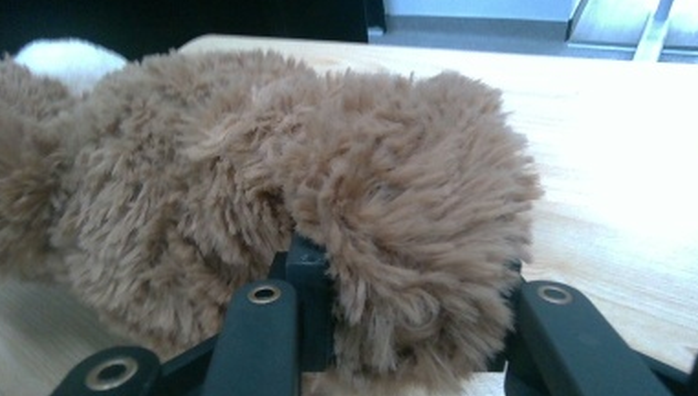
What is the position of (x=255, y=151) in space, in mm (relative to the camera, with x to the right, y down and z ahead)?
(-23, -11, 97)

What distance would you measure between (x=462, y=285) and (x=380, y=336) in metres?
0.019

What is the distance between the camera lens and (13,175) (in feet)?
0.474

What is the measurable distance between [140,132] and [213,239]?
5.5 cm

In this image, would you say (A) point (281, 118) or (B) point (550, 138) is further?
(B) point (550, 138)

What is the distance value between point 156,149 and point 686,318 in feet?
0.700

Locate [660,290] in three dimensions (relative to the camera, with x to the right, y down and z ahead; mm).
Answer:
(138, 41, 173)

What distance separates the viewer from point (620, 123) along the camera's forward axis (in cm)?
25.0

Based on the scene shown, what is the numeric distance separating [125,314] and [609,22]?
185.8cm

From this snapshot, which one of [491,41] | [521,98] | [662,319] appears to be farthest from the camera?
[491,41]

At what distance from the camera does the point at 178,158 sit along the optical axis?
0.115 meters

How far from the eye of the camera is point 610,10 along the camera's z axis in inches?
60.43

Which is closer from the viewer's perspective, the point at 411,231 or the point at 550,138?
the point at 411,231

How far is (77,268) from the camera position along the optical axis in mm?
117

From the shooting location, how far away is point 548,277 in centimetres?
18.8

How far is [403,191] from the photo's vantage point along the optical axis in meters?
0.082

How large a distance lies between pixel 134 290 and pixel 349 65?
31.3cm

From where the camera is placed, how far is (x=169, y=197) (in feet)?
0.358

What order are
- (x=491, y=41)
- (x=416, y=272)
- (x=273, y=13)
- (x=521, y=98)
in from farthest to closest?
1. (x=491, y=41)
2. (x=273, y=13)
3. (x=521, y=98)
4. (x=416, y=272)

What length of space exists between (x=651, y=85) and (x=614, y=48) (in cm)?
139.2

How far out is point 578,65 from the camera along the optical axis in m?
0.303

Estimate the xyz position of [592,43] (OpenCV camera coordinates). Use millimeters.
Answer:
(881, -559, 1435)

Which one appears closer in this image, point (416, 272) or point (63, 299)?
point (416, 272)
